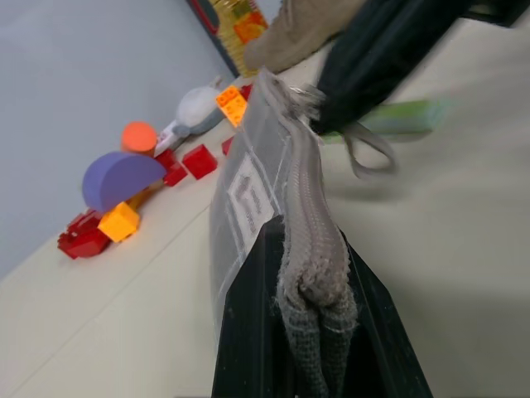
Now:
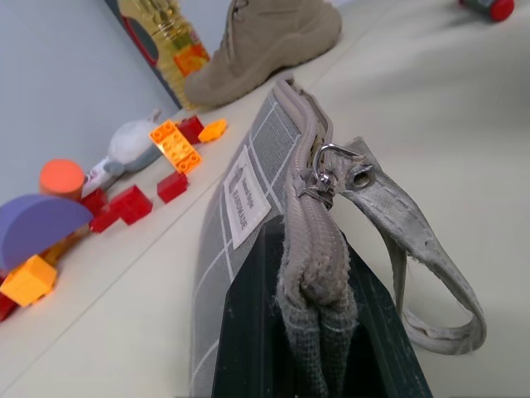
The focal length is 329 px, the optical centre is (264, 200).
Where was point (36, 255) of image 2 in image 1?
[123, 202]
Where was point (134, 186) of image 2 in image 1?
[202, 145]
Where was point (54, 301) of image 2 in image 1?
[137, 240]
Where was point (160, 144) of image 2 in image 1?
[224, 108]
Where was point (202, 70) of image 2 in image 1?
[261, 37]
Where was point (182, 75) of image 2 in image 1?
[241, 43]
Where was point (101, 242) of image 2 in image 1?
[174, 193]
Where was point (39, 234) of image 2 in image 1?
[125, 184]
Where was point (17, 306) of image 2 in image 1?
[111, 241]
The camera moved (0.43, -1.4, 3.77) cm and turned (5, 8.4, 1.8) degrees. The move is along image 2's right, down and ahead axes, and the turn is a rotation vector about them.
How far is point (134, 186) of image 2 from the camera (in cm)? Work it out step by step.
Match in image 1: (202, 145)
Lens distortion: small
Without the rotation = (202, 145) rotated by (-5, -8.4, -1.8) degrees = (150, 175)
Disparity in x = 150 - 134 = 16 px
Pixels from centre = 150 - 264 = -114 px
Depth = (focal length · move right - pixels from centre · move ahead) / disparity = (329 · 0.43 - (-114) · 3.77) / 16 = (141.47 - (-429.78)) / 16 = 571.25 / 16 = 35.7 cm
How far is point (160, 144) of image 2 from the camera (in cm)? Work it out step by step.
Match in image 1: (224, 108)
Lens distortion: small
Without the rotation = (224, 108) rotated by (-5, -8.4, -1.8) degrees = (173, 138)
Disparity in x = 173 - 160 = 13 px
Pixels from centre = 173 - 264 = -91 px
Depth = (focal length · move right - pixels from centre · move ahead) / disparity = (329 · 0.43 - (-91) · 3.77) / 13 = (141.47 - (-343.07)) / 13 = 484.54 / 13 = 37.3 cm
